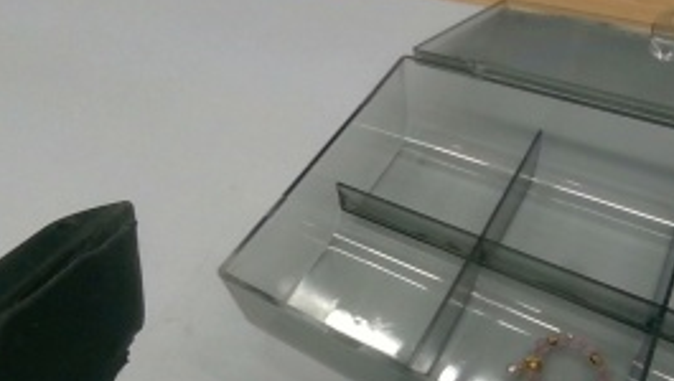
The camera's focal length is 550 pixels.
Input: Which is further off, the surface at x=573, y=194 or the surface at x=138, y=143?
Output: The surface at x=138, y=143.
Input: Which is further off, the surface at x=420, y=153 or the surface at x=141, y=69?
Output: The surface at x=141, y=69.
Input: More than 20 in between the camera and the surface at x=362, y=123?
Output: Nope.
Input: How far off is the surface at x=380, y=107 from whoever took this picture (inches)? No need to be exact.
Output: Approximately 9 in.
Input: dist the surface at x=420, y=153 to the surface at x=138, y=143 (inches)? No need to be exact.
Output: Approximately 6 in.
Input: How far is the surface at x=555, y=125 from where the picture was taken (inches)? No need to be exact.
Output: Approximately 9 in.
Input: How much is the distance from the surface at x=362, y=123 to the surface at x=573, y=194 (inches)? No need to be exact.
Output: Approximately 4 in.
